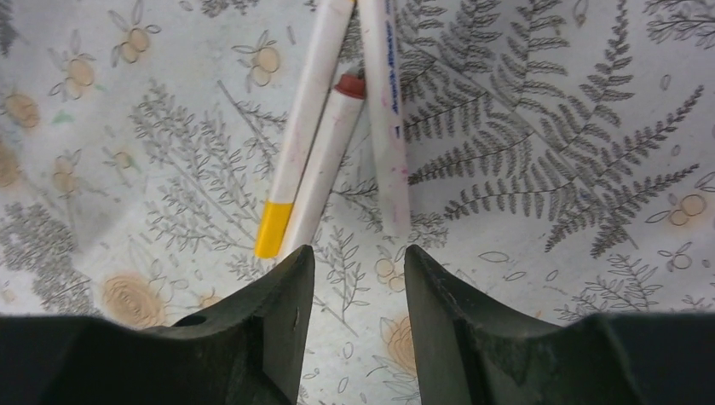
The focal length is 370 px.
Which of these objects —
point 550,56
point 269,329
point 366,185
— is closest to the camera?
point 269,329

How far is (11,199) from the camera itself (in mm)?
207

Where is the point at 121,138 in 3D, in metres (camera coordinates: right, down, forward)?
(-0.116, -0.031, 0.181)

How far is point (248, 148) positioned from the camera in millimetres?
169

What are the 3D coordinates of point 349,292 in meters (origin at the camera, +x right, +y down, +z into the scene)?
(-0.004, 0.044, 0.183)

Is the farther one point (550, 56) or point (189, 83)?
point (189, 83)

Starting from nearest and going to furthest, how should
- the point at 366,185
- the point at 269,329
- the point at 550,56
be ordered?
the point at 269,329 → the point at 550,56 → the point at 366,185

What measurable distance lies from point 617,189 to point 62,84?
0.25 meters

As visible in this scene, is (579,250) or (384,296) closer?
(579,250)

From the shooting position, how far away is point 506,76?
13.9 centimetres

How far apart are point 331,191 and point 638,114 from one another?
124 millimetres

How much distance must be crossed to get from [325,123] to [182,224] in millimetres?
97

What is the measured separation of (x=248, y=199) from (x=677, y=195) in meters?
0.18

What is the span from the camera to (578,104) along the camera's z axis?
0.450 ft

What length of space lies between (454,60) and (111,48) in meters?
0.15

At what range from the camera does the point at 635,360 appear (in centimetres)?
3.1

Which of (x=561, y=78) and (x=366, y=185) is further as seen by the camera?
(x=366, y=185)

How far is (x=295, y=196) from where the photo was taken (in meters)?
0.16

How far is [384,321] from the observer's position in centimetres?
18.4

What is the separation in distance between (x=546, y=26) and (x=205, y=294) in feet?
0.66

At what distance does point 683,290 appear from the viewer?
0.15 meters

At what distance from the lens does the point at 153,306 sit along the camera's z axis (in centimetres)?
21.2

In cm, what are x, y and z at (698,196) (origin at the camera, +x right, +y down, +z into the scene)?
(13.0, -0.2, 13.9)
